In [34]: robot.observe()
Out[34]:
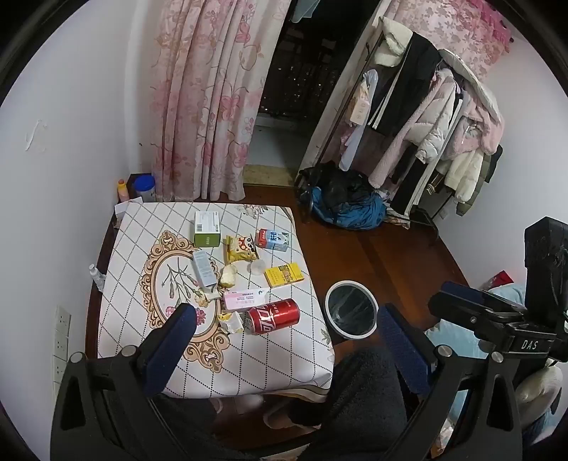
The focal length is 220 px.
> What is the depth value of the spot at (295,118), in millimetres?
2542 millimetres.
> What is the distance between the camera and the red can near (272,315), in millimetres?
440 millimetres.
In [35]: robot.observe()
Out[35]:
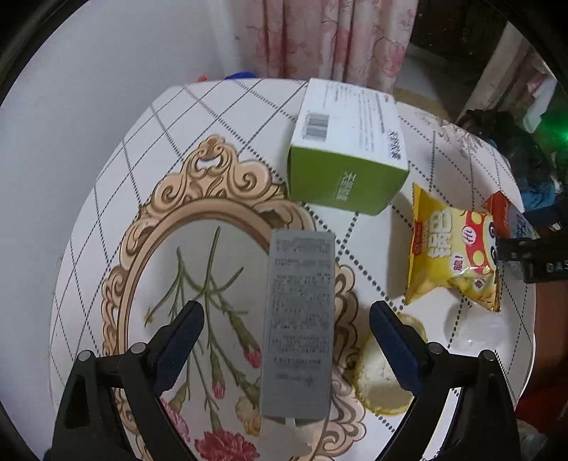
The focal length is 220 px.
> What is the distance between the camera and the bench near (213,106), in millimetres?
203 millimetres.
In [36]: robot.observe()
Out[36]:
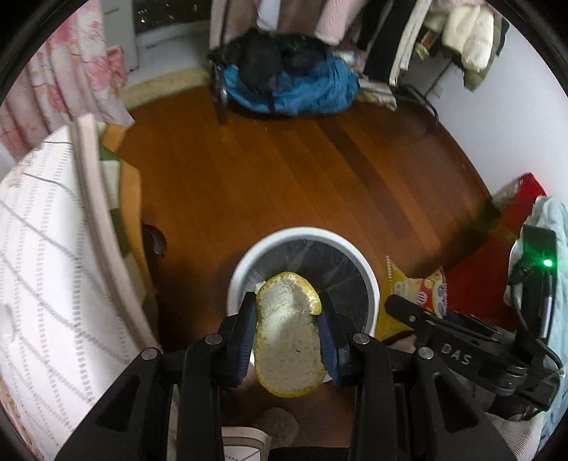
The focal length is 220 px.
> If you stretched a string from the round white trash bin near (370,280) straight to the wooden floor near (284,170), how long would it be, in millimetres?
509 millimetres.
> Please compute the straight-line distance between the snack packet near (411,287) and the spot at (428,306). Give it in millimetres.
25 millimetres.
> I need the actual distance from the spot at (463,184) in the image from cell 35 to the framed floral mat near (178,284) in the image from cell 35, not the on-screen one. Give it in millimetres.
273 millimetres.
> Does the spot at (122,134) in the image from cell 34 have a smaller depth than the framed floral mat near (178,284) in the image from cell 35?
Nope.
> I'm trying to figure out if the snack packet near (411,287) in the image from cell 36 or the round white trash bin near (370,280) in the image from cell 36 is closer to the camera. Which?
The snack packet.
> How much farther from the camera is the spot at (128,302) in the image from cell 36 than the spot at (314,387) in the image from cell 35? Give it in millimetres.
108 millimetres.
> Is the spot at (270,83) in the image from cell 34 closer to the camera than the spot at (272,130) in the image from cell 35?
Nope.
